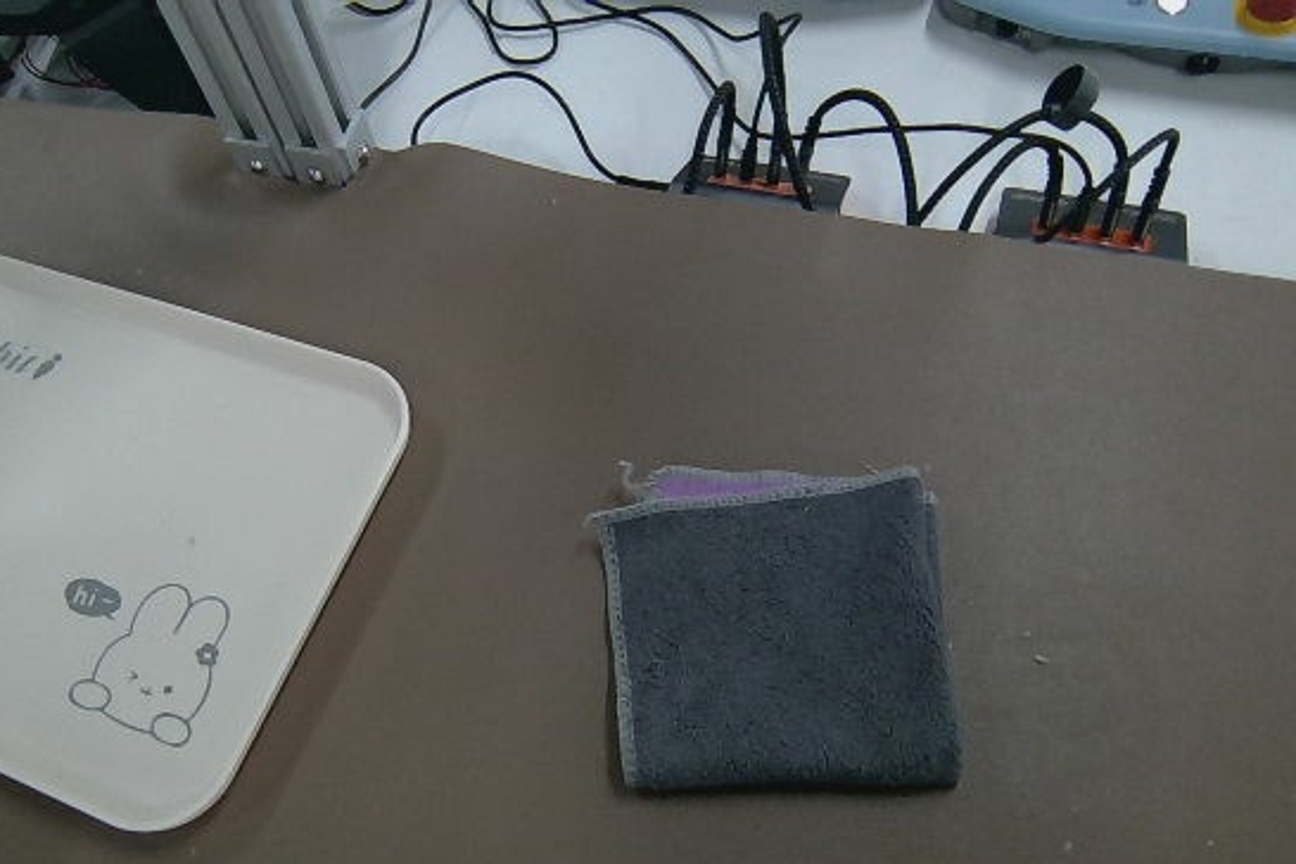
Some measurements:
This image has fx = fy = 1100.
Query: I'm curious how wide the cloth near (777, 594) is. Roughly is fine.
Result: about 12cm
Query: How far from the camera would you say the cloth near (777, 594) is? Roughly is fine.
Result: about 42cm
